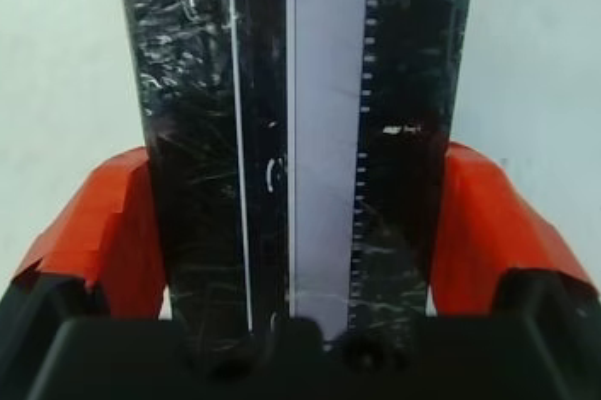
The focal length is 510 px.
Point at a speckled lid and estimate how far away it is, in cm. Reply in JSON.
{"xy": [297, 34], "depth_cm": 9.3}
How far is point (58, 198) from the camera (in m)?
0.158
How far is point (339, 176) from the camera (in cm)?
10.4
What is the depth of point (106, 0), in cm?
16.2
